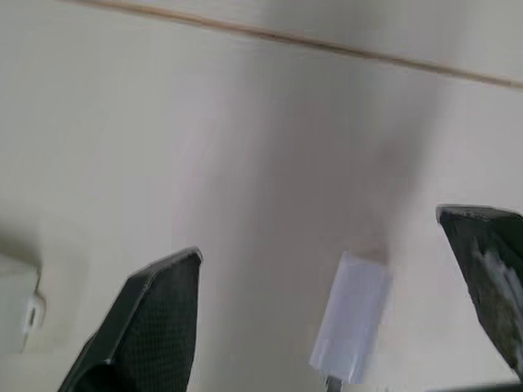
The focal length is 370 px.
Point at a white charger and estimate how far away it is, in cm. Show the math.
Position in the image: (351, 318)
Edges: (322, 318), (376, 334)
Size in pixels = sqrt((376 - 322)^2 + (334 - 318)^2) = 56 px
True size: about 2.3 cm
Depth = focal length * true size / size in pixels = 370 * 2.3 / 56 = 15.2 cm
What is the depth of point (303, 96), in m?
0.176
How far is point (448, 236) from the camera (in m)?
0.096
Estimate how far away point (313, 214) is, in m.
0.169
